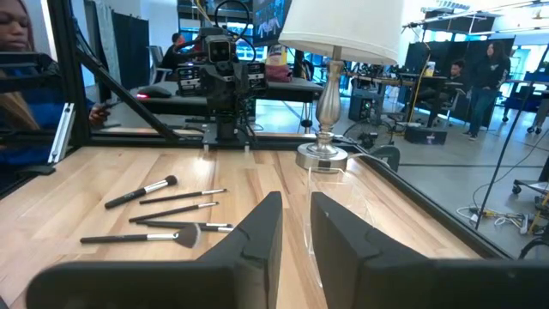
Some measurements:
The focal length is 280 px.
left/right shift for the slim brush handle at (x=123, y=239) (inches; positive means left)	+8
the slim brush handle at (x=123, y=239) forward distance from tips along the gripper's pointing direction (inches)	8
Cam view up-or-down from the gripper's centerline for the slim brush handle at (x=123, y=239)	down
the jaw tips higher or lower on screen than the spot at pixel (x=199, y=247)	higher
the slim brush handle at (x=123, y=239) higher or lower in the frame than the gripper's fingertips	lower
